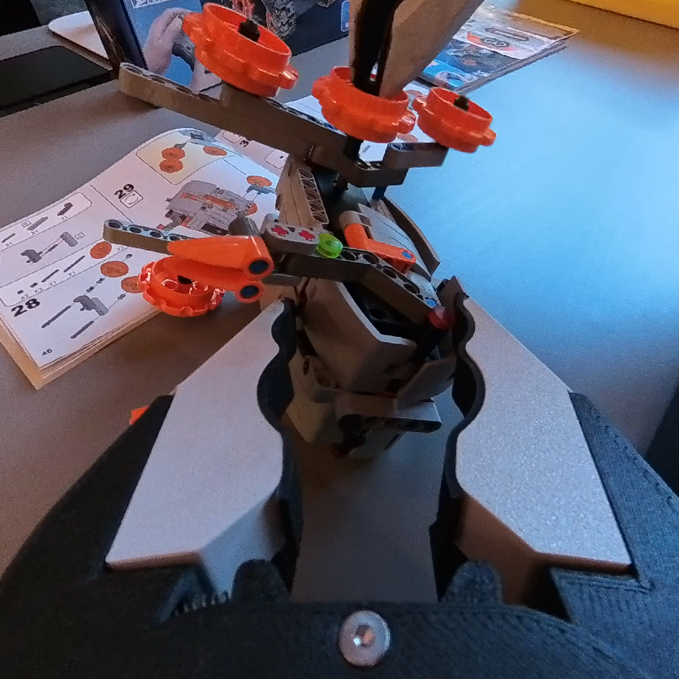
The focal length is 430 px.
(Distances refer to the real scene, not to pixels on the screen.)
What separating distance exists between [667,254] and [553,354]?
0.383 feet

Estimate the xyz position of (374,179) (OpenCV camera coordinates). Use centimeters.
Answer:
(1.6, -6.7, 17.7)

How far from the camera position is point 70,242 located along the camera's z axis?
26.9cm

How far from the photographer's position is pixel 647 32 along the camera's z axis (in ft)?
1.512

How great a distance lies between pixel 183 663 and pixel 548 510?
5.4 cm

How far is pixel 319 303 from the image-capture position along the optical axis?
13.7 centimetres

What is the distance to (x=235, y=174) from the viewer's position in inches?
11.10

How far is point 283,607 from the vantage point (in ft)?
0.177

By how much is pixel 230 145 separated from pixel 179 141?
0.038m

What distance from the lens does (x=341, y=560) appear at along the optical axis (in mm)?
156

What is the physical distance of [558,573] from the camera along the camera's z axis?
0.058 m

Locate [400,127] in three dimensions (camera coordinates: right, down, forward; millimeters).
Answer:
(23, -78, 154)

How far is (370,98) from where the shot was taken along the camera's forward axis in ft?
0.483

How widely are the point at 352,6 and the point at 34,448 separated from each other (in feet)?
0.688

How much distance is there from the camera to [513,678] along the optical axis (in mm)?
45

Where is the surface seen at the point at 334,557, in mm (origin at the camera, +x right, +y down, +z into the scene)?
(-1, 79, 157)
